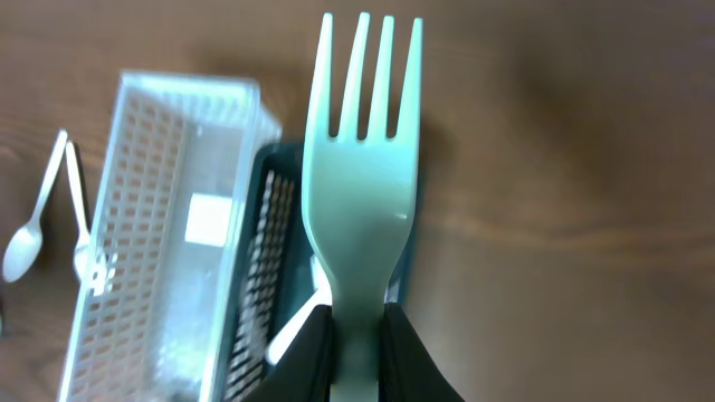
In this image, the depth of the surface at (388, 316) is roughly 8.3 cm.
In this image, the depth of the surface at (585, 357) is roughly 31.0 cm.
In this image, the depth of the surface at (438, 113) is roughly 34.6 cm.
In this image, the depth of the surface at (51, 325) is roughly 38.9 cm.
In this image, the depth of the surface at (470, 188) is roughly 33.6 cm.
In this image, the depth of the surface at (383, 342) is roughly 7.4 cm.
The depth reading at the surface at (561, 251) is 32.0 cm.
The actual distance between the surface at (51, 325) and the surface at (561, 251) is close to 52.4 cm.
